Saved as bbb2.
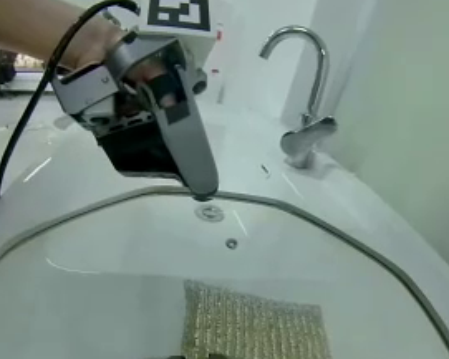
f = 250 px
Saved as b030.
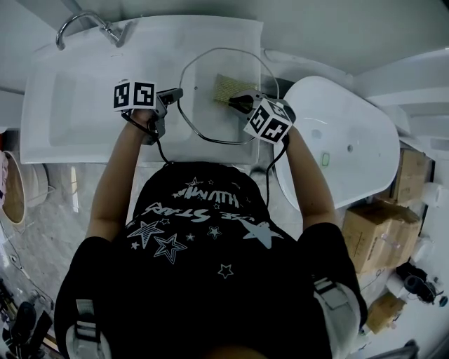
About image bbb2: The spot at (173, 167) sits 22.4 cm from the camera.
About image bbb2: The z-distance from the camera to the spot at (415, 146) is 48.0 cm.
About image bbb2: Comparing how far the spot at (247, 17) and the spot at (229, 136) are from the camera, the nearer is the spot at (229, 136).
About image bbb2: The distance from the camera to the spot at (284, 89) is 75.5 cm.
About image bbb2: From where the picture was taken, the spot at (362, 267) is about 19.6 cm away.
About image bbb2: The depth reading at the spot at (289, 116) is 76.3 cm.
